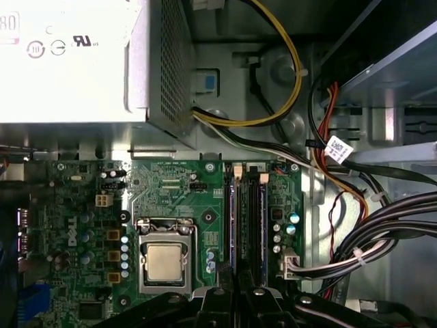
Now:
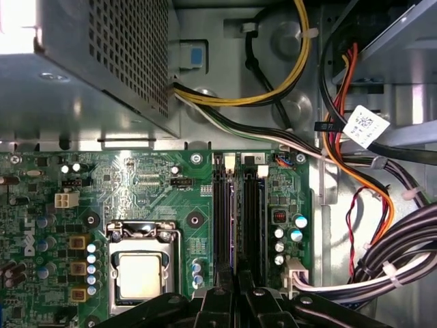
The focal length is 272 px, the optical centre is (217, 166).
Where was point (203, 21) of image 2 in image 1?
[216, 53]
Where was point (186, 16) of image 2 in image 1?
[202, 48]
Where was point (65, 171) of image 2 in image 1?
[104, 176]
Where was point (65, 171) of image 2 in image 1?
[103, 176]
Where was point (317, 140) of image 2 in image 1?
[308, 152]
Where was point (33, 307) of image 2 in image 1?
[75, 288]
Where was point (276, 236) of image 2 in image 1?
[274, 229]
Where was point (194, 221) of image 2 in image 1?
[208, 218]
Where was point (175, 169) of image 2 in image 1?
[194, 175]
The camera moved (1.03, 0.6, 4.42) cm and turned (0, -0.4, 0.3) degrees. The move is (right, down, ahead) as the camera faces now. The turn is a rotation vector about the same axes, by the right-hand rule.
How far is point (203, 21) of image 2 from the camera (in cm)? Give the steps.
Match in image 1: (216, 53)
Lens distortion: small
With the camera's turn undone = (216, 53) rotated by (0, 0.4, -0.3) degrees = (217, 53)
Shift in y = 53 - 21 = 32 px
Pixels from centre = 53 - 166 = -113 px
Depth = (focal length * move down - pixels from centre * move ahead) / shift = (272 * 0.6 - (-113) * 4.42) / 32 = (163.2 - (-499.46)) / 32 = 662.66 / 32 = 20.7 cm
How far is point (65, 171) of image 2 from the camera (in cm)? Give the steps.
Match in image 1: (104, 176)
Lens distortion: small
With the camera's turn undone = (104, 176) rotated by (0, 0.4, -0.3) degrees = (106, 177)
Shift in x = 106 - 65 = 41 px
Pixels from centre = 106 - 217 = -111 px
Depth = (focal length * move right - pixels from centre * move ahead) / shift = (272 * 1.03 - (-111) * 4.42) / 41 = (280.16 - (-490.62)) / 41 = 770.78 / 41 = 18.8 cm
